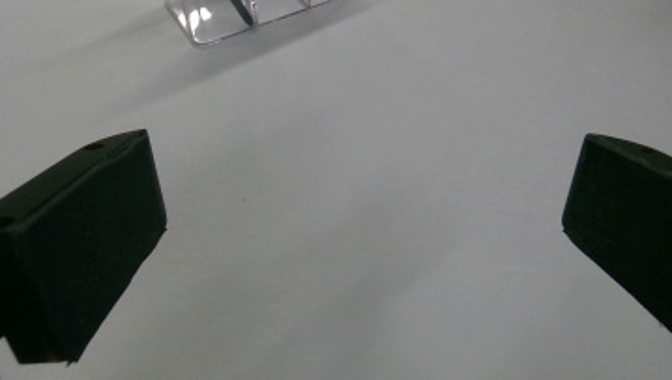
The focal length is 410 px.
[request] What's the distance to the spot at (650, 264) from the camera position? Reply in plain English.
[reply] Around 71 mm.
[request] Measure the spot at (506, 188) to the spot at (68, 349), straight line. Reply in plain English.
[reply] Roughly 207 mm.
[request] Give me the depth of the spot at (506, 188). Reply in plain English.
[reply] I'd say 219 mm.
[request] Which one is deeper in the image, the spot at (523, 146) or the spot at (68, 349)? Reply in plain English.
[reply] The spot at (523, 146) lies farther out.
